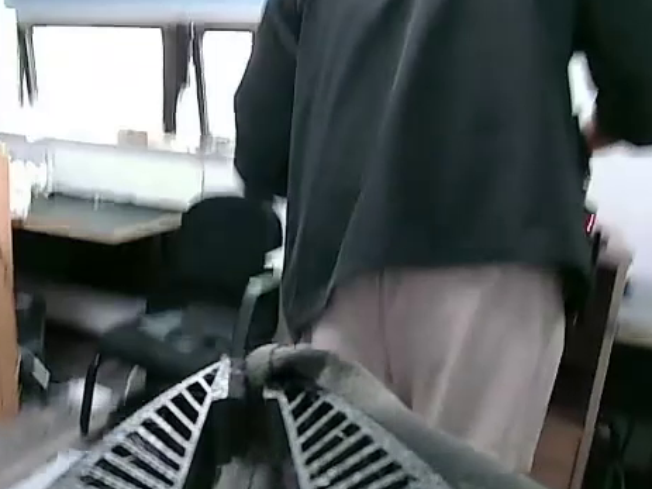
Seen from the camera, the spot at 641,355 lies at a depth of 1.39 metres.
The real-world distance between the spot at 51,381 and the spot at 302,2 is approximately 2.04 metres.
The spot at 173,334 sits 1.84 metres from the camera.
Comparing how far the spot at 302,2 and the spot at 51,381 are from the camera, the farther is the spot at 51,381.
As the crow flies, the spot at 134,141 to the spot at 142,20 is 0.47 metres.
